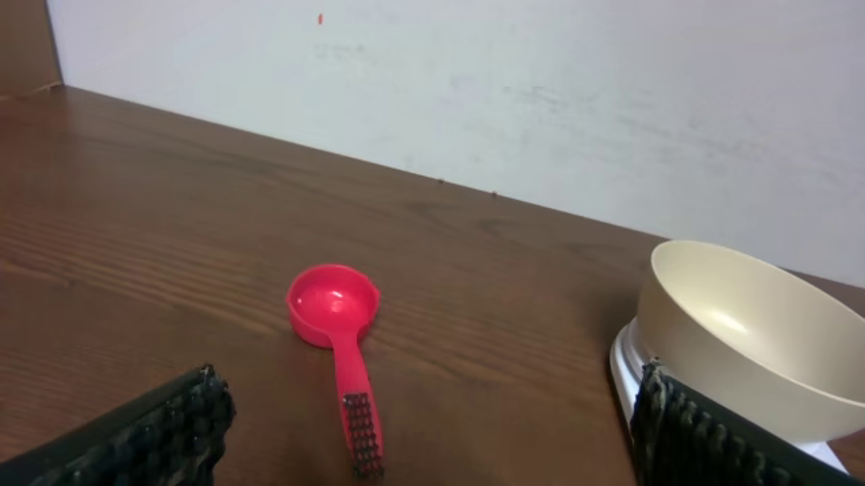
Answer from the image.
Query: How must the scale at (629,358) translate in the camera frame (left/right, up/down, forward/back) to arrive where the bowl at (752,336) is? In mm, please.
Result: Right 119 millimetres, up 9 millimetres, forward 32 millimetres
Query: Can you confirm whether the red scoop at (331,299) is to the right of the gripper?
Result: No
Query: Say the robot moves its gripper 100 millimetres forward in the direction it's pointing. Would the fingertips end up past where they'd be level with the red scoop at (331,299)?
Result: No
